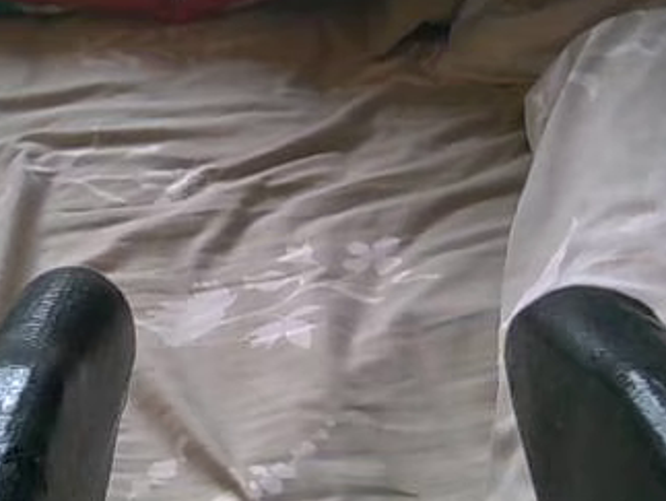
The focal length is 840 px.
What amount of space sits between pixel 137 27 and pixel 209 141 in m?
0.23

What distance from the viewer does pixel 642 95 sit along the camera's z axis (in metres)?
0.55

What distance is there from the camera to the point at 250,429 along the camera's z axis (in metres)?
0.48

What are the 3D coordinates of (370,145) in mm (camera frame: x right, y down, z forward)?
(29, -87, 695)

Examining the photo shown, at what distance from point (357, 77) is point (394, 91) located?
1.71 inches

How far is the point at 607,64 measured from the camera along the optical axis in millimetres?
588

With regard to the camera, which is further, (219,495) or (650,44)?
(650,44)

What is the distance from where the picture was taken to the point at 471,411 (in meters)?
0.50

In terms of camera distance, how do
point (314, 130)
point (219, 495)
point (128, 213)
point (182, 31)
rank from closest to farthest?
1. point (219, 495)
2. point (128, 213)
3. point (314, 130)
4. point (182, 31)

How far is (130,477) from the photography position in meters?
0.46

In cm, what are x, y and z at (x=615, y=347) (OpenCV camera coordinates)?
(2.9, 1.0, 8.6)

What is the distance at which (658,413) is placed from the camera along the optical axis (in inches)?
2.91

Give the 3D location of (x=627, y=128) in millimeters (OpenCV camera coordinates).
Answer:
(181, -75, 526)

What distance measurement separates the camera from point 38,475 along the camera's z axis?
0.06 metres

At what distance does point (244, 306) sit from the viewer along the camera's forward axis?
1.855ft

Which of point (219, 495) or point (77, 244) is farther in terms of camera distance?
point (77, 244)

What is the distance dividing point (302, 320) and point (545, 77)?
27.0 centimetres

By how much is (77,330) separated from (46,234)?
1.904 ft

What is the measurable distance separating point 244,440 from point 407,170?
0.926 feet

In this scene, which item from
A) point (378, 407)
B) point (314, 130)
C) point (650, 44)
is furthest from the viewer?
point (314, 130)

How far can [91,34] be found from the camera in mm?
856

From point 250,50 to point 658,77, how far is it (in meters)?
0.40

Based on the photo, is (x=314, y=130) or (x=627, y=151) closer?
(x=627, y=151)
